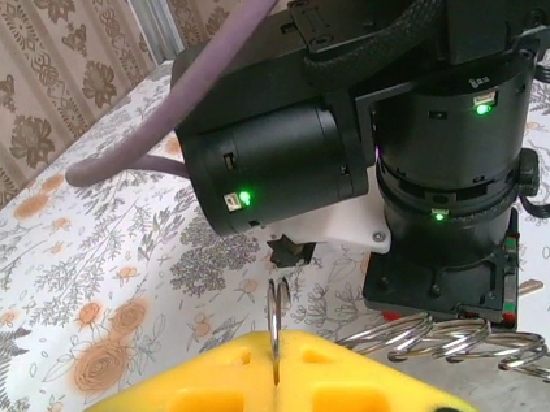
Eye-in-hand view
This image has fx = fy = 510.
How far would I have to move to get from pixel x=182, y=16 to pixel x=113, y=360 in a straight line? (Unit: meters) I'd say 0.594 meters.
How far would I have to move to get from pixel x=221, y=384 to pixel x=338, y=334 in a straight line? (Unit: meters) I'd say 0.279 meters.
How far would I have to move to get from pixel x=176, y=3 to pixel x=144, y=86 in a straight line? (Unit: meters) I'd say 0.156 meters.
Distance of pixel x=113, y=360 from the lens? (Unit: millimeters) The depth is 372 millimeters.
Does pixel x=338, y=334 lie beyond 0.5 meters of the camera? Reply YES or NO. NO
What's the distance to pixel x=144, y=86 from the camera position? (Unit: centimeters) Depth: 73.7 centimeters.
